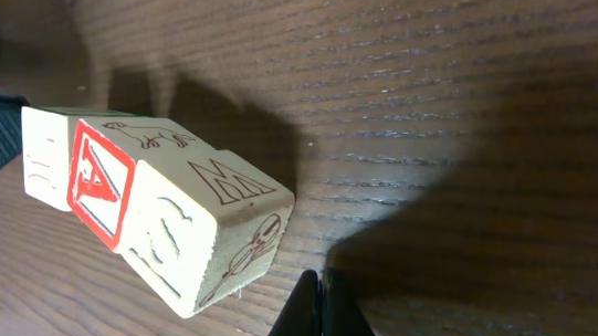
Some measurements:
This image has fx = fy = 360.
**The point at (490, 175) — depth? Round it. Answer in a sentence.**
The camera sees the point at (490, 175) at a depth of 7 cm.

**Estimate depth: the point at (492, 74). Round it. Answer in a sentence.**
The point at (492, 74) appears at a camera distance of 7 cm.

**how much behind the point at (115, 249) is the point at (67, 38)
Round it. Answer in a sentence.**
Seen from the camera, the point at (67, 38) lies further off than the point at (115, 249) by about 6 cm.

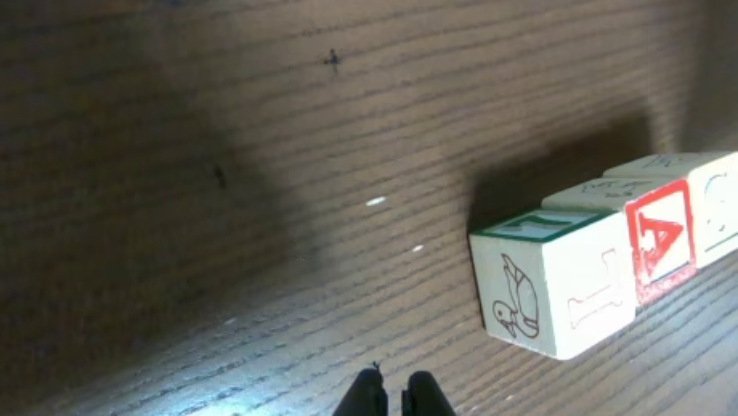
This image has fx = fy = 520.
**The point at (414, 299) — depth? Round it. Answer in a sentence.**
The camera sees the point at (414, 299) at a depth of 14 cm.

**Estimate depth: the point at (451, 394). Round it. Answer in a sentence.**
The point at (451, 394) appears at a camera distance of 15 cm.

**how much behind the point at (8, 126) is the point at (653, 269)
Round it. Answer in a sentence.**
Seen from the camera, the point at (653, 269) lies further off than the point at (8, 126) by about 4 cm.

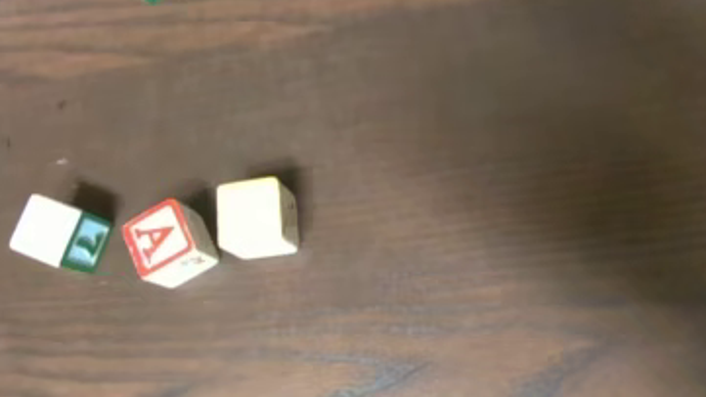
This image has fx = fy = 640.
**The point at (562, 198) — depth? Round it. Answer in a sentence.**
The camera sees the point at (562, 198) at a depth of 30 cm.

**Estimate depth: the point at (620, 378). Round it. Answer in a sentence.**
The point at (620, 378) appears at a camera distance of 27 cm.

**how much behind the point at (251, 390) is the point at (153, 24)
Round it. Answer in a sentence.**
Seen from the camera, the point at (153, 24) lies further off than the point at (251, 390) by about 7 cm.

